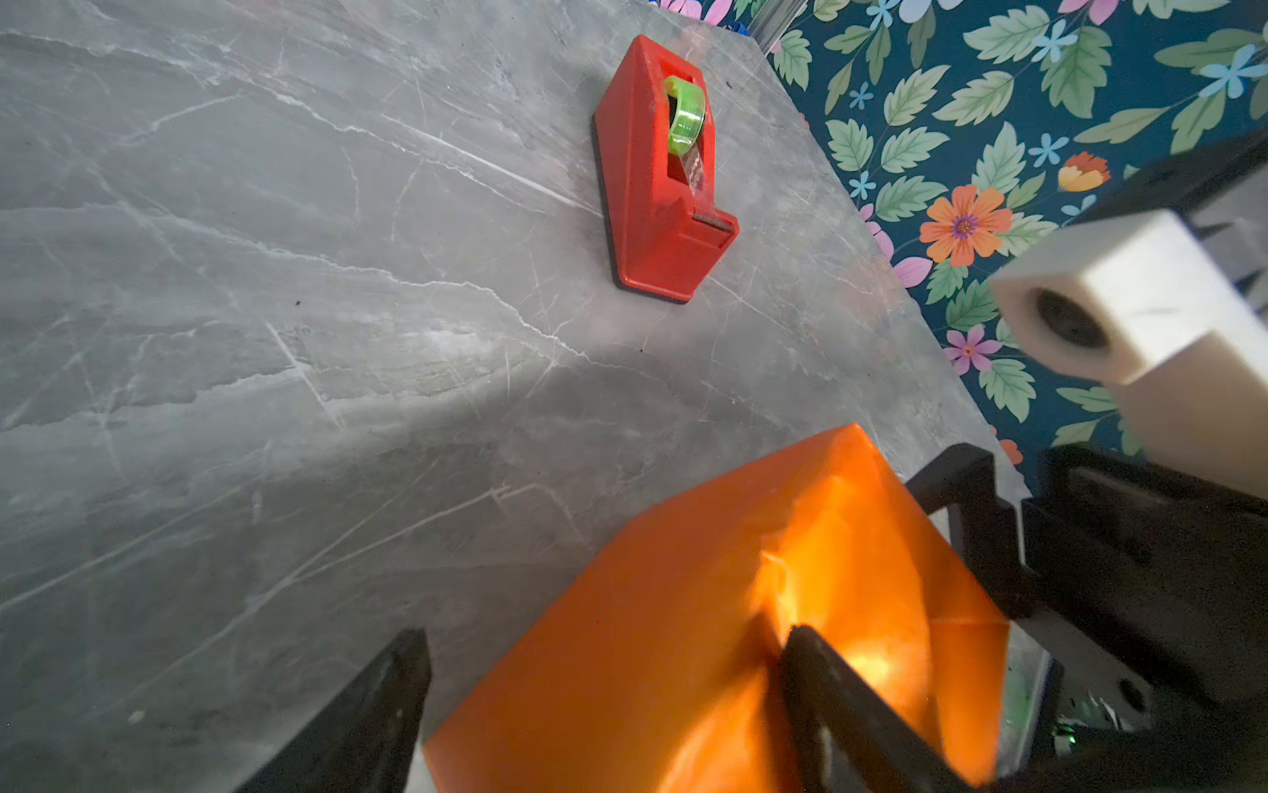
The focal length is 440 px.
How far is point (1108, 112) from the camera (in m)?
0.45
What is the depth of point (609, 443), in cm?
24.9
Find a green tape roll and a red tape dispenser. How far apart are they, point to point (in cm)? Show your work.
Green tape roll: at (689, 94), depth ≈ 28.2 cm
Red tape dispenser: at (654, 117), depth ≈ 27.8 cm
Offset in the image plane ≈ 2.8 cm
Depth offset = 28.2 − 27.8 = 0.4 cm
Straight-line distance = √(offset in the image plane² + depth offset²) = √(2.8² + 0.4²) = 2.8 cm
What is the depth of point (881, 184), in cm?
59.9
